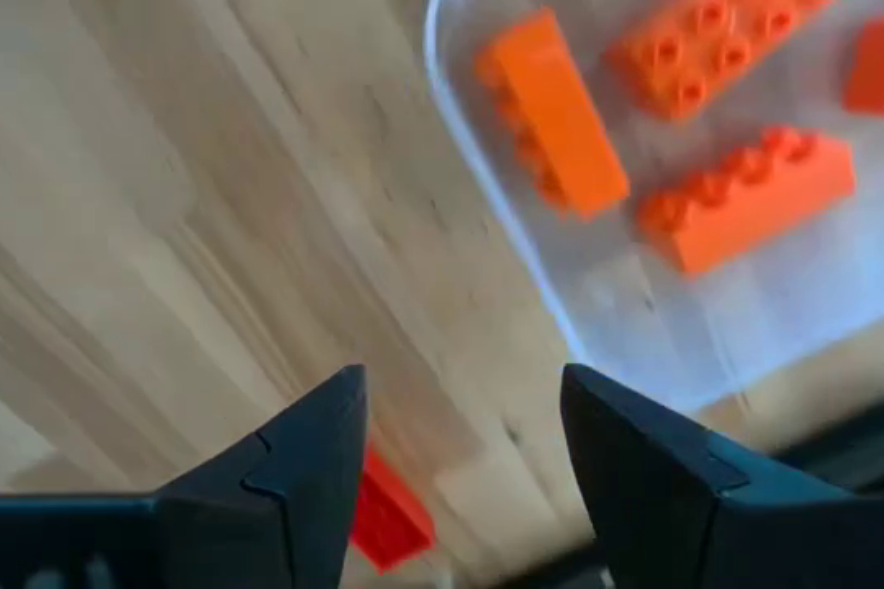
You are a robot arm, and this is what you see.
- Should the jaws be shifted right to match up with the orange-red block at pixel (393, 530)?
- no
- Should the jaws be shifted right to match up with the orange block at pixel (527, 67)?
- yes
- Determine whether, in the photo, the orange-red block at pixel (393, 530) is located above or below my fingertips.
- below
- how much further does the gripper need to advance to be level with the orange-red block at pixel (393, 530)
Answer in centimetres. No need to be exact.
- roughly 10 centimetres
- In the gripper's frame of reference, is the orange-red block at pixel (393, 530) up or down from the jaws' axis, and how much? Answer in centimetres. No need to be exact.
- 14 centimetres down
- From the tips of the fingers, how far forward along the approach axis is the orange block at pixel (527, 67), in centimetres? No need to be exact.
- roughly 8 centimetres
